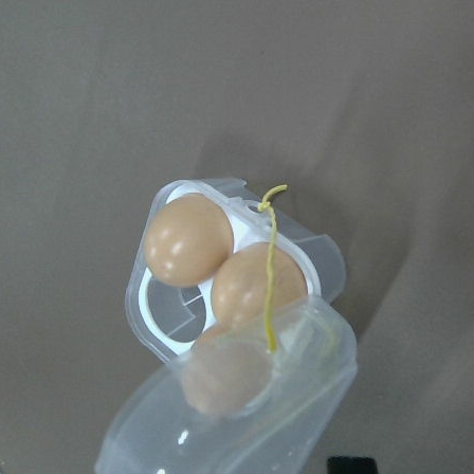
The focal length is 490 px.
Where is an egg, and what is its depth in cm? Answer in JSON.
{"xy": [188, 235], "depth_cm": 22.6}
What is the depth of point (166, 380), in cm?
13.5
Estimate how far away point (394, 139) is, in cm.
22.1
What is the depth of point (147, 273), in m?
0.271
